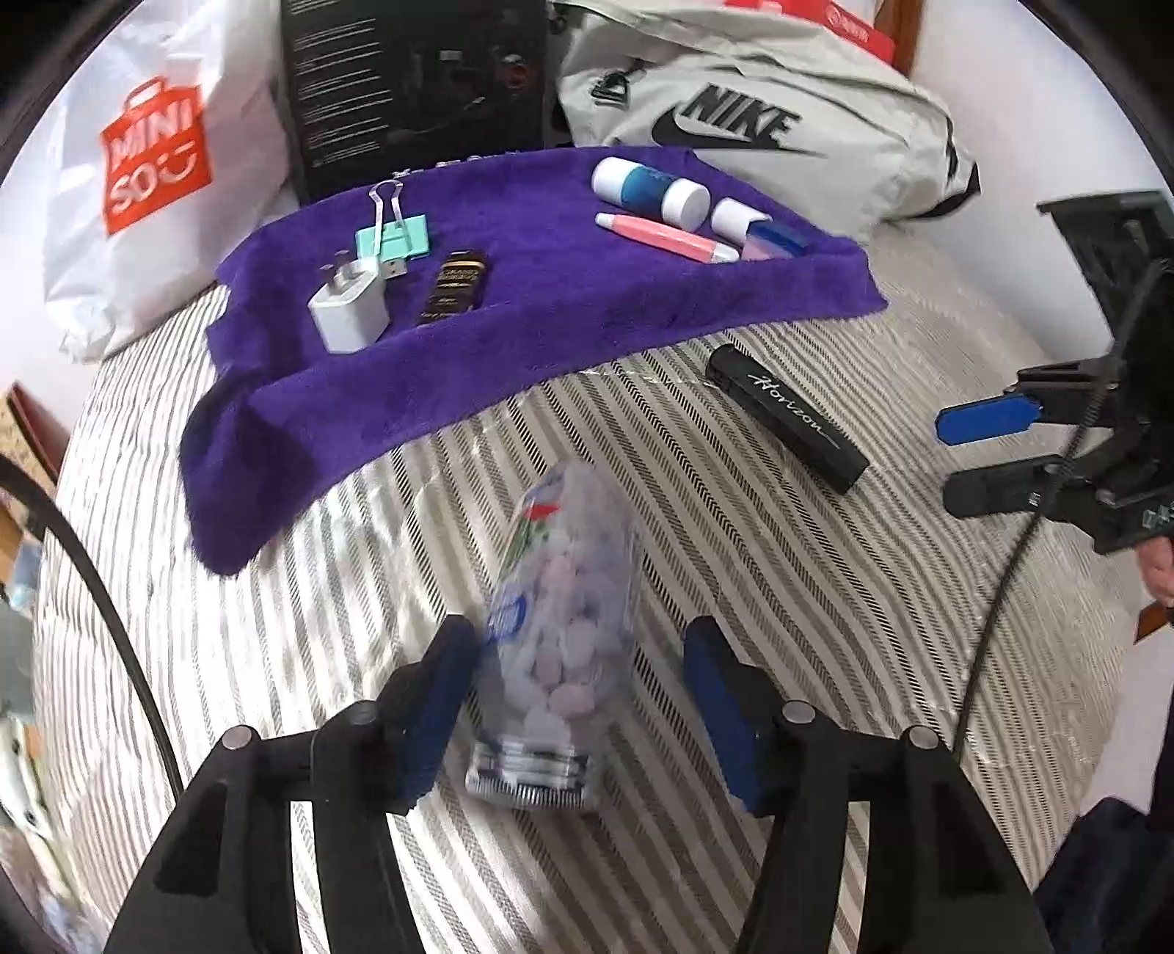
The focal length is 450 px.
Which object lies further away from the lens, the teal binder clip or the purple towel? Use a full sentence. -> Of the two, the teal binder clip and the purple towel, the farther is the teal binder clip.
